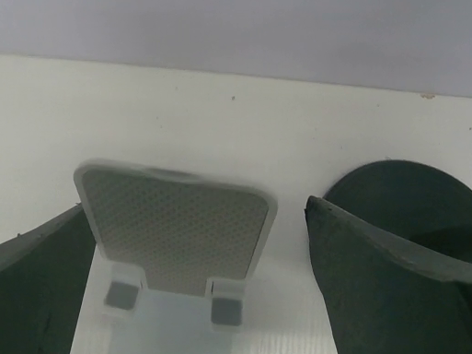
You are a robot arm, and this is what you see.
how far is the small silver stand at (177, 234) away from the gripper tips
~24 millimeters
